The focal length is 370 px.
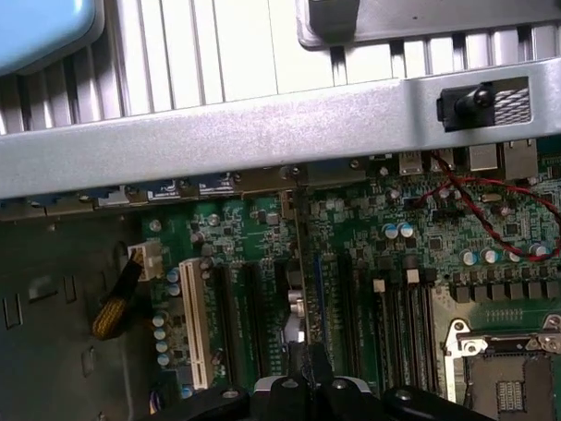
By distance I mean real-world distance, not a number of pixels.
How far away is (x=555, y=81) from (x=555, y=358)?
0.218 m

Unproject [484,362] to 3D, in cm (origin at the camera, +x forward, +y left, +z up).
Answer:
(22.8, -13.0, -9.7)

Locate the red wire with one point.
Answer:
(489, 228)

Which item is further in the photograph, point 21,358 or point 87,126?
point 21,358

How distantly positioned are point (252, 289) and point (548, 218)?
18.9cm

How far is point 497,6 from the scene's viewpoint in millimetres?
233

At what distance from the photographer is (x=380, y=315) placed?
0.233 m

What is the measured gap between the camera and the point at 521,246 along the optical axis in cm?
22.3

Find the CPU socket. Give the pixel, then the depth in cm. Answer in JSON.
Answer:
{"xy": [514, 379], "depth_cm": 22.6}

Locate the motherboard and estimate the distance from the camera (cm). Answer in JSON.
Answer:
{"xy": [351, 240], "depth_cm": 23.6}

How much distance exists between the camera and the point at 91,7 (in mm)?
235

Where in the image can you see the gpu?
(294, 285)

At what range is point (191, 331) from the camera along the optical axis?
0.779 ft

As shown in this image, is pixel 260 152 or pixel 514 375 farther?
pixel 514 375

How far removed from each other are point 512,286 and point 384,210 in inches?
3.48

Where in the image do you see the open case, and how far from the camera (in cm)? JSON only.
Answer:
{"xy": [213, 138], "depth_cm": 8.8}

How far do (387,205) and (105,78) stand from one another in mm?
216

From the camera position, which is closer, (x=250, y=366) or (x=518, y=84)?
(x=518, y=84)

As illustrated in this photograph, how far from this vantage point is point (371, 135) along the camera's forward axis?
0.084 m

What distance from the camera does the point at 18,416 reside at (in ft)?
0.494

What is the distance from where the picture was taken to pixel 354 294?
23.5 centimetres

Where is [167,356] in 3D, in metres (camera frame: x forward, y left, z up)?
(0.248, 0.078, -0.101)
